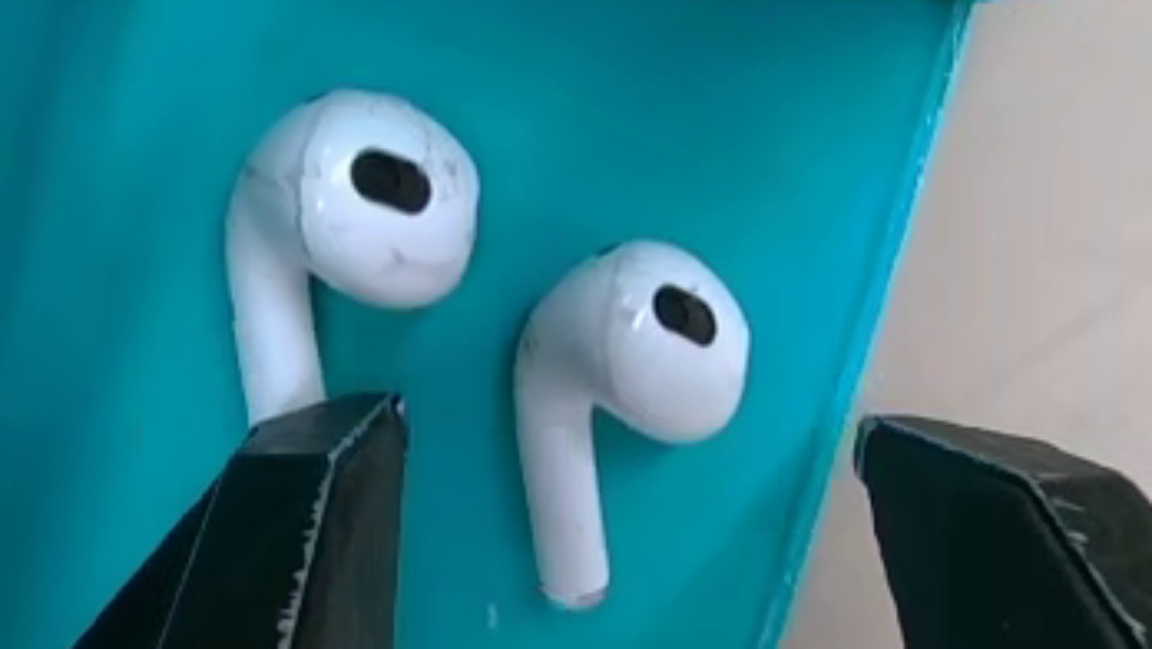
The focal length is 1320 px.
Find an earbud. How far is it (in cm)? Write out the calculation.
Position in the image: (355, 193)
Edge pixels: (236, 313), (449, 135)
Span in the image = √((449 − 236)² + (313 − 135)²) = 278 px
Actual span ≈ 2.1 cm
Depth = focal length × actual span / span in the image = 1320 × 2.1 / 278 = 10.0 cm
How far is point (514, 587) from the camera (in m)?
0.113
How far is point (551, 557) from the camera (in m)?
0.108
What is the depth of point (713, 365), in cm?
10.1
